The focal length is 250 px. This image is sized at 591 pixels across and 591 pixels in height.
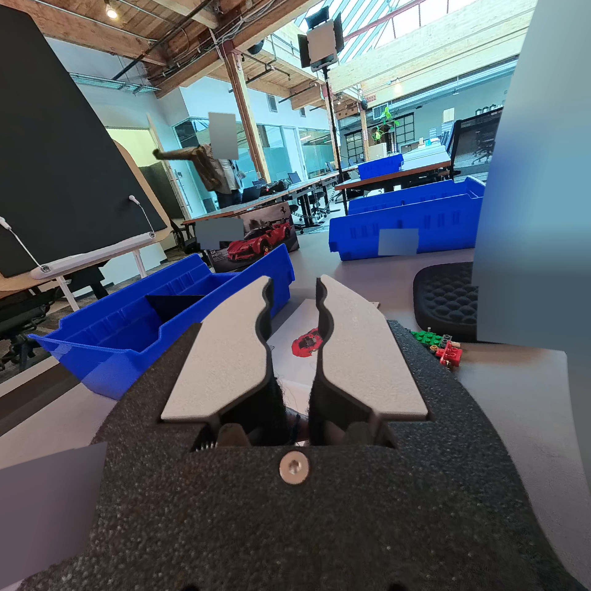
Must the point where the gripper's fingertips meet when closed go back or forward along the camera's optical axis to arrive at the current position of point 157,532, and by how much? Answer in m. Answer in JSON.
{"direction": "back", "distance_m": 0.102}

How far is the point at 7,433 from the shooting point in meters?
0.304

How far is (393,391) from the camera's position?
0.225ft

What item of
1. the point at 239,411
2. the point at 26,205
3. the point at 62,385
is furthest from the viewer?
the point at 26,205

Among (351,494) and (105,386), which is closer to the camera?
(351,494)

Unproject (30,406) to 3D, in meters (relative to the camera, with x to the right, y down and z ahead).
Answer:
(-0.369, 0.154, 0.346)

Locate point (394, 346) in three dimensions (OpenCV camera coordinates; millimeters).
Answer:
(33, 17, 83)

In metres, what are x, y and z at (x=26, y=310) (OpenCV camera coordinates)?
(-1.378, 0.075, 1.272)

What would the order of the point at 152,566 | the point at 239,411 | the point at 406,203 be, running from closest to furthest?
the point at 152,566
the point at 239,411
the point at 406,203

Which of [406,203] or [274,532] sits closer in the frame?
[274,532]

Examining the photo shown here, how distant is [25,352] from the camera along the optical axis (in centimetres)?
201.7

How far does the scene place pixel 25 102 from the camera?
1.418 feet

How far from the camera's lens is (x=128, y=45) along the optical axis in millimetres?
3832

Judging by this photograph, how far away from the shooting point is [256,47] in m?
4.147

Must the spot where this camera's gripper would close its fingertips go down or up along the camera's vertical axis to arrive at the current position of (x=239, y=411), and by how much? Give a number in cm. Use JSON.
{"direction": "down", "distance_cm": 4.0}

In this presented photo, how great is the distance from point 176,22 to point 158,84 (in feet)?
3.508

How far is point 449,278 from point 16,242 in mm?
649

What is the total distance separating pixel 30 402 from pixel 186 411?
470 millimetres

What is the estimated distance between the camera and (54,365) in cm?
44.4

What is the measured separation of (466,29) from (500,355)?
720.8 cm

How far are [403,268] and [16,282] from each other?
628 mm

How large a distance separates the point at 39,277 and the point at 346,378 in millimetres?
532

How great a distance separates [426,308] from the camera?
0.977 ft

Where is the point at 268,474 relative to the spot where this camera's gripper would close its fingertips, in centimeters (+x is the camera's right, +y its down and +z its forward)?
(-0.5, 4.4, -9.5)

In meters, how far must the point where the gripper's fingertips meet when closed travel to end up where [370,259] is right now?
0.433

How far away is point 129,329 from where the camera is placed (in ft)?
1.269

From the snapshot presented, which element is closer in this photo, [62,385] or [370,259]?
[62,385]
